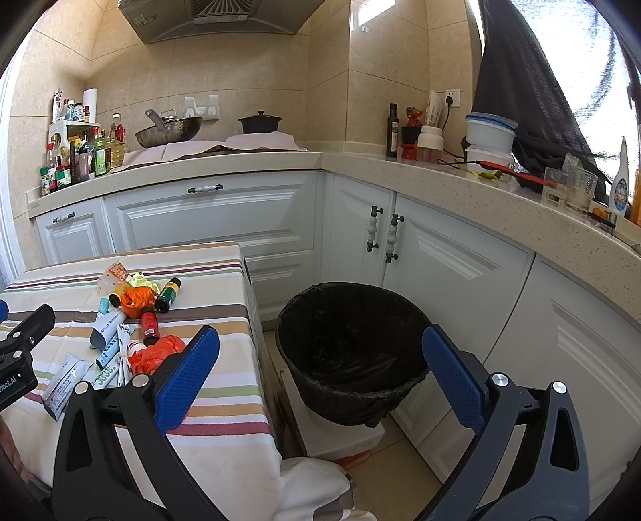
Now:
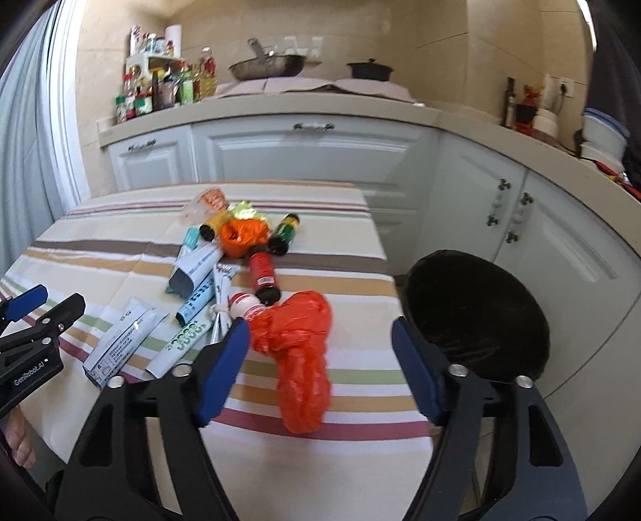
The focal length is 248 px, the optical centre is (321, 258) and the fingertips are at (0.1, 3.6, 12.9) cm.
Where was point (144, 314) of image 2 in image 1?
[76, 364]
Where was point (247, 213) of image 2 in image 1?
[139, 282]
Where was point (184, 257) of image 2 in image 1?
[98, 321]
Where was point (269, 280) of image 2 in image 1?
[151, 331]
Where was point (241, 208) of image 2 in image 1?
[135, 278]
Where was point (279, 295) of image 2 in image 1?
[157, 340]
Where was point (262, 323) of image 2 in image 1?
[138, 358]
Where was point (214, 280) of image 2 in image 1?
[118, 336]
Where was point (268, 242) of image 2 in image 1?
[155, 303]
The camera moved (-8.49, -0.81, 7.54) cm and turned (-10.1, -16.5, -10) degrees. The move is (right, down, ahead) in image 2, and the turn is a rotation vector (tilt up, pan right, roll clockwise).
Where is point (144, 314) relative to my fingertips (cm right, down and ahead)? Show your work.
Match in image 1: (76, 364)
Lens distortion: too large to triangulate
Estimated depth ≈ 16.5 cm
Right of the camera ≈ -14.9 cm
Down from the camera ≈ 4.7 cm
From the fingertips = (right, down, depth) - fingertips = (-14.9, 4.7, 16.5) - (0.1, 3.6, 12.9) = (-15.0, 1.1, 3.6) cm
Would the fingertips close on that exact spot? no
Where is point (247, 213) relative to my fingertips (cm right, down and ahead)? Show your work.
Match in image 1: (139, 282)
Lens distortion: too large to triangulate
Estimated depth ≈ 28.5 cm
Right of the camera ≈ -8.9 cm
Down from the camera ≈ -5.5 cm
From the fingertips = (right, down, depth) - fingertips = (-8.9, -5.5, 28.5) - (0.1, 3.6, 12.9) = (-9.0, -9.1, 15.6) cm
Would the fingertips close on that exact spot? no
